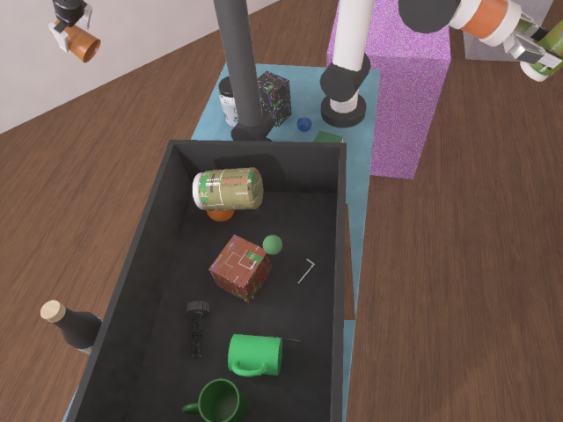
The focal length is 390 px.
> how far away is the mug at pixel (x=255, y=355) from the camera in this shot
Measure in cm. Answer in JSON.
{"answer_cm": 69.6}
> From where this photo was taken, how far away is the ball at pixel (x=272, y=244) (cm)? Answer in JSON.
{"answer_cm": 76.3}
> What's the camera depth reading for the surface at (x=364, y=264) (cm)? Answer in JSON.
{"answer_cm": 178.9}
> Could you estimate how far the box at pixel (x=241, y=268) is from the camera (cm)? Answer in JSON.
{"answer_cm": 77.6}
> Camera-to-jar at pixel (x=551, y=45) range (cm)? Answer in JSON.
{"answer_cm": 71.2}
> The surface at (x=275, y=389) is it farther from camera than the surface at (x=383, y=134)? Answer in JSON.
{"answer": false}
